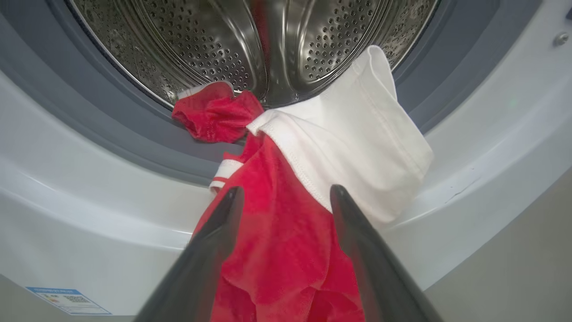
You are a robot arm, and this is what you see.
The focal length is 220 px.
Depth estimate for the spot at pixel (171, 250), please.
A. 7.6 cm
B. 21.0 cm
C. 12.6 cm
B
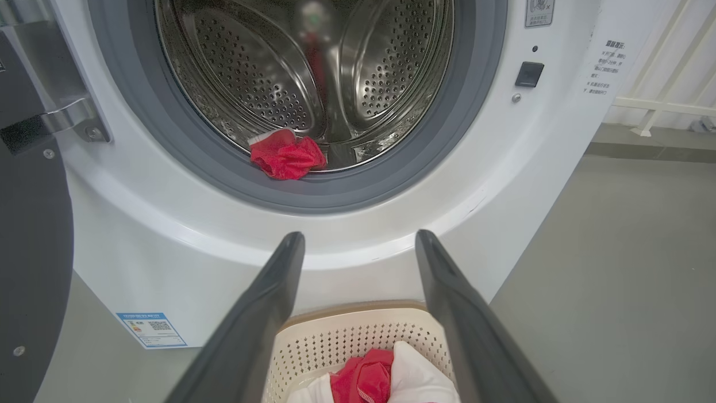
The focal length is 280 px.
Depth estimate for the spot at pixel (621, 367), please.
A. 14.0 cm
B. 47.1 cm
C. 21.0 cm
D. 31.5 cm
B
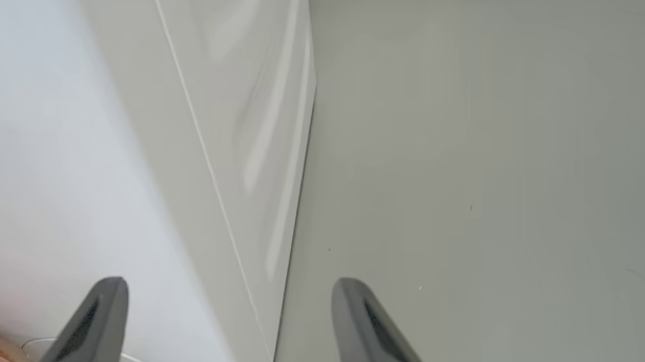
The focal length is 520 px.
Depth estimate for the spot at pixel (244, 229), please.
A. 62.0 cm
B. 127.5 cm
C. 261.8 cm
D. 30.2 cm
D
